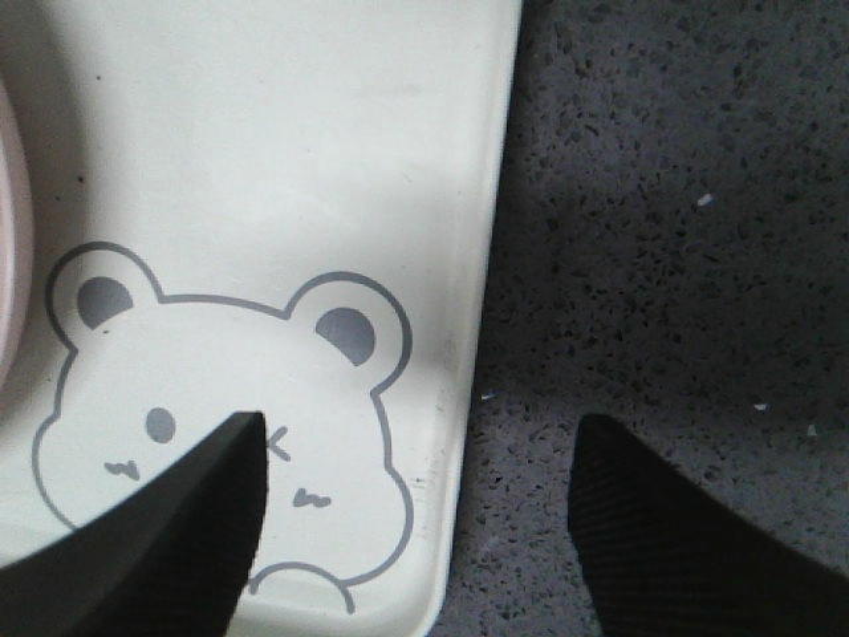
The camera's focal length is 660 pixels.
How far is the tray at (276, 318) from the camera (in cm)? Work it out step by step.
True size: about 12.4 cm
Endpoints: (29, 318), (478, 318)
Apparent size = 478 - 29 = 449 px
Distance from the camera = focal length * true size / apparent size = 660 * 12.4 / 449 = 18.2 cm
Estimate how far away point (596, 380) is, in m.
0.16
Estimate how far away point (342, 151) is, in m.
0.16
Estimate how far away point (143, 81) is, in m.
0.17
